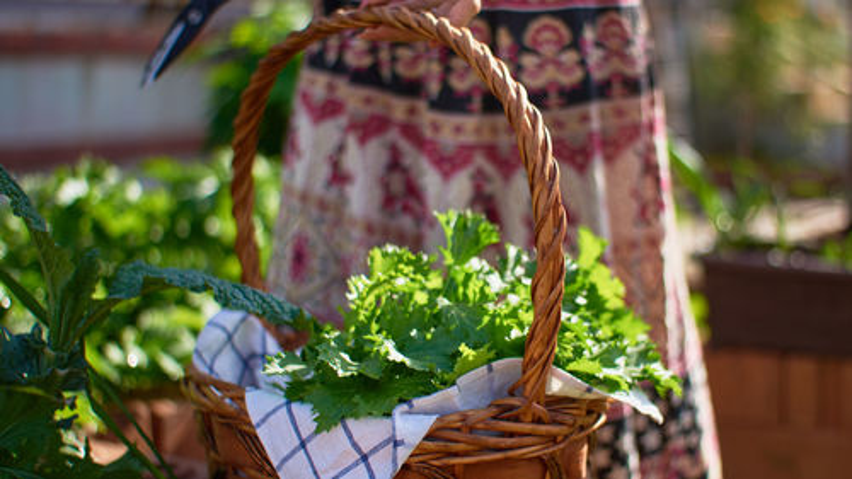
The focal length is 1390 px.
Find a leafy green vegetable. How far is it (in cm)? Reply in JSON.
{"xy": [462, 324], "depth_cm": 110.5}
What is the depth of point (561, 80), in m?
1.266
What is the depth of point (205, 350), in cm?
116.1
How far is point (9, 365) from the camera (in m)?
1.121
